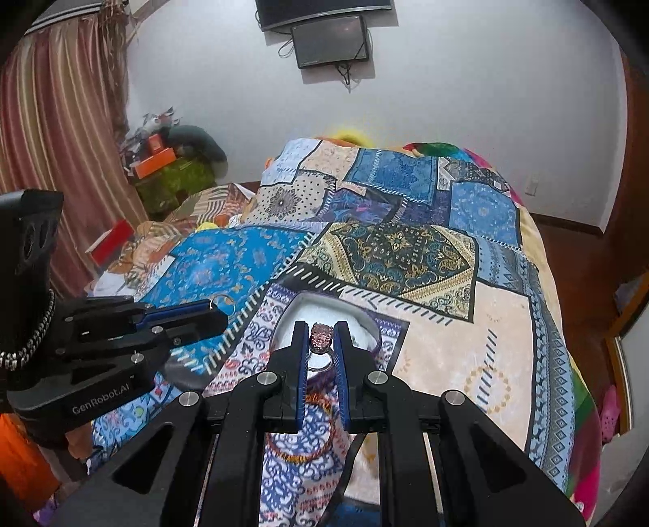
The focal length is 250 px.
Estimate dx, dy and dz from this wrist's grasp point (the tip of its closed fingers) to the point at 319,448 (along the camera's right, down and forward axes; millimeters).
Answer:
(1, 103, 28)

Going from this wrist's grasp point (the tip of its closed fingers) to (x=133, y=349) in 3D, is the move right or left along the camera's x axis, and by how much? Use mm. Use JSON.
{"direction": "left", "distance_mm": 91}

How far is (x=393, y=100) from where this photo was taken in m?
1.09

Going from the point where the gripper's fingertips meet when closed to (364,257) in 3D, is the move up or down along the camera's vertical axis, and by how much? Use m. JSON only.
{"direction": "up", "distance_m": 0.051}

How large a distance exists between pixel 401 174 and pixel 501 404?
64.4 centimetres

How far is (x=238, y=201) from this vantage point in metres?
0.99

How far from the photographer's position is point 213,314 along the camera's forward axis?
138 millimetres

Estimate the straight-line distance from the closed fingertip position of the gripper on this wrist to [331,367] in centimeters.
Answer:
7.6

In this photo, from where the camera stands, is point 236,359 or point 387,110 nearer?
point 236,359

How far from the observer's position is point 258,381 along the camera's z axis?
74mm

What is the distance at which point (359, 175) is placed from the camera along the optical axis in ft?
2.23

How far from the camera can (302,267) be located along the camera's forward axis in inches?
12.00

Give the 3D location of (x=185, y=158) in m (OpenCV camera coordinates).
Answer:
(-0.861, -0.721, 1.375)

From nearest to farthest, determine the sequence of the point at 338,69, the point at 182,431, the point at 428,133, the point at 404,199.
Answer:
the point at 182,431 < the point at 404,199 < the point at 338,69 < the point at 428,133

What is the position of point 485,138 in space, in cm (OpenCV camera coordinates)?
(96.9, -74.1, 104.6)

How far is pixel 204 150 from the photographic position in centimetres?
146.2

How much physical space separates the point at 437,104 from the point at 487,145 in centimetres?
37.7

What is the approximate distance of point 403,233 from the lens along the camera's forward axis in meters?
0.34

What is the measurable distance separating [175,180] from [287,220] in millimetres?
1195

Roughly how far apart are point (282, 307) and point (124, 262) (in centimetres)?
85.3

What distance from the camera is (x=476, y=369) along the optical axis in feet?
0.65

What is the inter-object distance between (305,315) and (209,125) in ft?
5.84

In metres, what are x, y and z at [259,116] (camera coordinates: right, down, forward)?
(-0.360, -0.961, 1.357)

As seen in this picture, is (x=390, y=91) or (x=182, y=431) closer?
(x=182, y=431)

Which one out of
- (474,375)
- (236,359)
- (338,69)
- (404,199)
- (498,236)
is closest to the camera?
(474,375)

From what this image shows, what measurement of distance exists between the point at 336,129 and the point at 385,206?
3.410 ft
